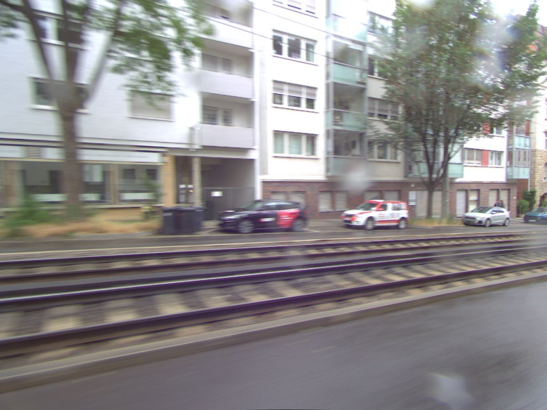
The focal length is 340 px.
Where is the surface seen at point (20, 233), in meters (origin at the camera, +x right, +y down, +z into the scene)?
(-7.91, 0.86, 10.94)

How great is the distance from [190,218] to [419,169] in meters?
15.5

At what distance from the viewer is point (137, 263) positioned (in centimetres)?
665

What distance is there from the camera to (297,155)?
69.1 ft

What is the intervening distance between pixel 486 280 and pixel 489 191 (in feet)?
102

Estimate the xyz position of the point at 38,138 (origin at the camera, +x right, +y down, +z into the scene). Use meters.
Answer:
(-10.03, -2.73, 14.93)

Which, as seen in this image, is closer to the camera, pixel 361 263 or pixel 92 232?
pixel 361 263

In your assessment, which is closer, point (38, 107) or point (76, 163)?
point (76, 163)

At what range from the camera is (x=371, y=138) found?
2104cm

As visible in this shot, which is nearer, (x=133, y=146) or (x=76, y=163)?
(x=76, y=163)

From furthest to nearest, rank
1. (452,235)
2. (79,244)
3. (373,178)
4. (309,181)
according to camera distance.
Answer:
(373,178), (309,181), (452,235), (79,244)

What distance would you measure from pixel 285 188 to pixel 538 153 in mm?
32066

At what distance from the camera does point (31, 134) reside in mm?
14608

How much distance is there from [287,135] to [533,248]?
1409 cm

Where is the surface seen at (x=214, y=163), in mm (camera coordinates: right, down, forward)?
(-4243, -2841, 24464)

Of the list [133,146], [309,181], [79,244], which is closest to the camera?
[79,244]

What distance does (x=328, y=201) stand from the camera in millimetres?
22550

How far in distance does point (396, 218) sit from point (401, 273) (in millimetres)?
12739

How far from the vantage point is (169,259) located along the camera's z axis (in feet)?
26.8

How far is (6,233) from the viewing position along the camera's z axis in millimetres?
10829

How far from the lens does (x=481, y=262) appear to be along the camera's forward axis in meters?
8.51

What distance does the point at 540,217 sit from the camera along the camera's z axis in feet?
89.0

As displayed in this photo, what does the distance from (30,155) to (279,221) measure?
10832 mm
